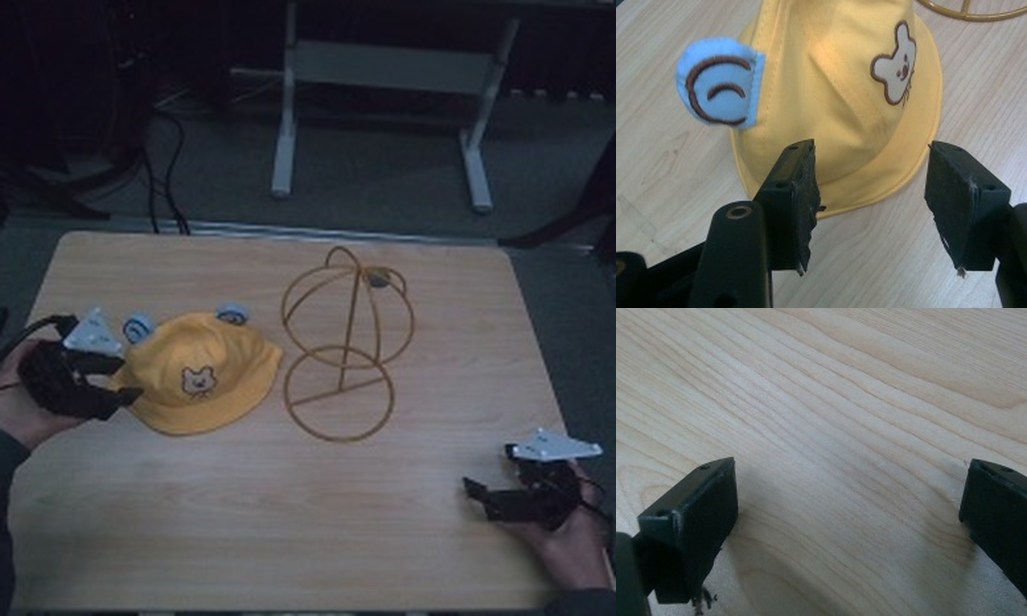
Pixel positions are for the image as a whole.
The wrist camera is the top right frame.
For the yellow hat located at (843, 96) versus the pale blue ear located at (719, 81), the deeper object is the yellow hat.
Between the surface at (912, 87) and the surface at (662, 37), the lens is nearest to the surface at (912, 87).
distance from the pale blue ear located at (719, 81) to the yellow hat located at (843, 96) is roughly 65mm
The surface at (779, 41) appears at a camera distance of 145mm.
